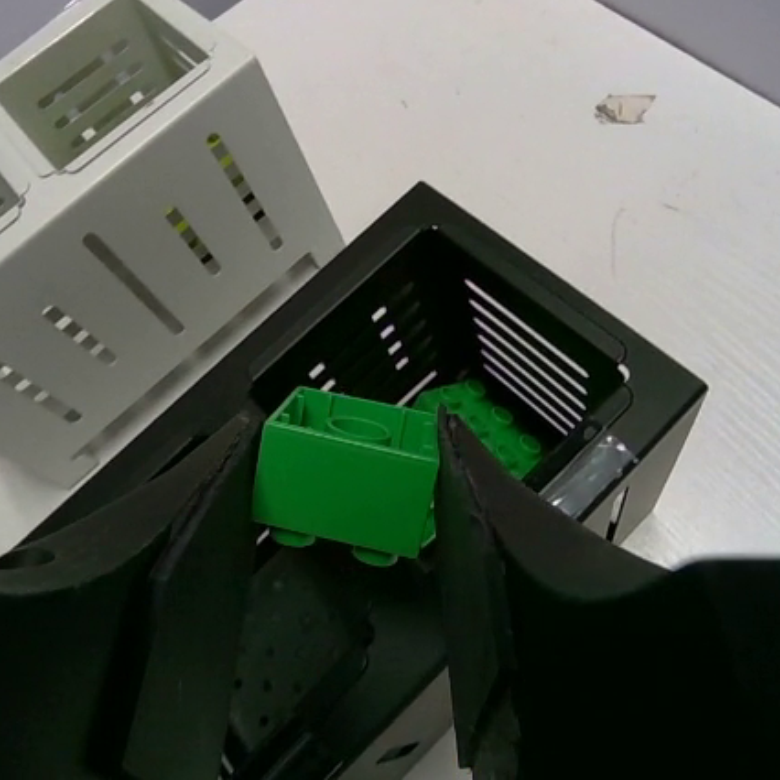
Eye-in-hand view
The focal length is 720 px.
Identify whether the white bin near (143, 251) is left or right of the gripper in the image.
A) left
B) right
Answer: A
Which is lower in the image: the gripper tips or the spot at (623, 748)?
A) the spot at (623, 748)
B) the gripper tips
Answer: A
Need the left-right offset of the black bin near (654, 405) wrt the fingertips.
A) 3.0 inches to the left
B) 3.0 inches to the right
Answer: B
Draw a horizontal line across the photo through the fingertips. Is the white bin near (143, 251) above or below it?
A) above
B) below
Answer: A
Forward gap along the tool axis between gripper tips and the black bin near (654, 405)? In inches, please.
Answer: 0.9 inches
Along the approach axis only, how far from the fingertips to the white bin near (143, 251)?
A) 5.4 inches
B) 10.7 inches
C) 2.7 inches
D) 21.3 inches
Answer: A
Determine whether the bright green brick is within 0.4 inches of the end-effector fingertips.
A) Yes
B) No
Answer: B
